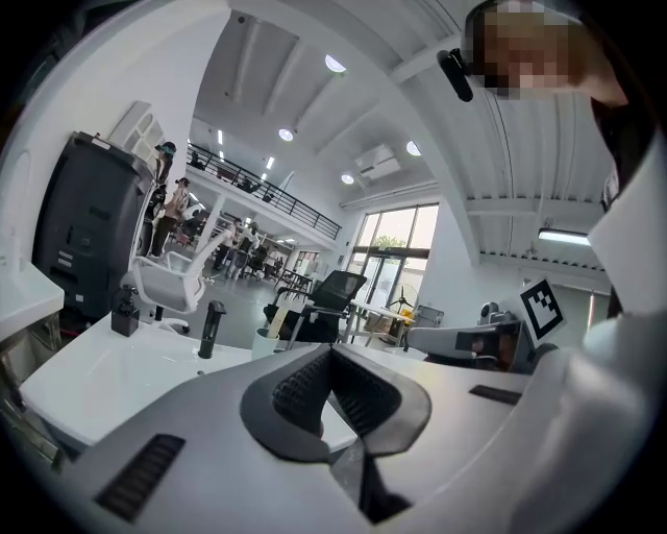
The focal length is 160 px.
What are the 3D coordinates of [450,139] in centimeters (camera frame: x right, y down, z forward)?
(123.4, -132.4, 111.4)

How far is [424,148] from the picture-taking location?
1.183 metres

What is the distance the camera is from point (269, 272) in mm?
5499

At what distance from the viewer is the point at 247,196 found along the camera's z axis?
4.931m

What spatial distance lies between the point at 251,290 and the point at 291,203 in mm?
4225

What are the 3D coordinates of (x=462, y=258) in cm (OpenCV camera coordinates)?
(311.9, -22.1, 310.6)

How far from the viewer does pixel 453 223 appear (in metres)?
3.485

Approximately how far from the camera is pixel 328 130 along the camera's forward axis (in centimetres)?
439.9

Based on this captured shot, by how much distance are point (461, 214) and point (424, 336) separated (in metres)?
2.530

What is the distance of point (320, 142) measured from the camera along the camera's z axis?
194.06 inches

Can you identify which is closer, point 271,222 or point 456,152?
point 456,152

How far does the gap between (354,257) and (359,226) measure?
1.264 metres

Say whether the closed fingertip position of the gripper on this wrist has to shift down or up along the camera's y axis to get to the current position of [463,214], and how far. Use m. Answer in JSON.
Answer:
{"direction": "up", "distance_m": 0.801}

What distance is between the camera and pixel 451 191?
1524 mm

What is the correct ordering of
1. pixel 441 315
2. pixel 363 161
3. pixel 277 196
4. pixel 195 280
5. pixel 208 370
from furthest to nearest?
pixel 277 196, pixel 363 161, pixel 441 315, pixel 195 280, pixel 208 370

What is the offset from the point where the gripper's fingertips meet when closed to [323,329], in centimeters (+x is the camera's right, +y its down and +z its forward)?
(-6.7, 44.9, 112.0)

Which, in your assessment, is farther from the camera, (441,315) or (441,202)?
(441,202)

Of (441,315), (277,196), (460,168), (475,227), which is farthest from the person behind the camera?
(277,196)

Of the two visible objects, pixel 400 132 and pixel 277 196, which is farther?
pixel 277 196

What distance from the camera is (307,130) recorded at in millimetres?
4573

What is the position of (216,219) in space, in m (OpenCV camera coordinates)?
(-3.841, -1.609, 4.483)

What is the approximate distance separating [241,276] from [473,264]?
5.972 m

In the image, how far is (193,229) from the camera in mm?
4806

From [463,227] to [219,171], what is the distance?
7362mm

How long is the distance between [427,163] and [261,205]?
5.402 meters

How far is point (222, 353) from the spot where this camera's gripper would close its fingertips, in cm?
53.2

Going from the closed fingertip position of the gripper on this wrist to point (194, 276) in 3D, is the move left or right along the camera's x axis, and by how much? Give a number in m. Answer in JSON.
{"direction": "left", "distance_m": 0.836}
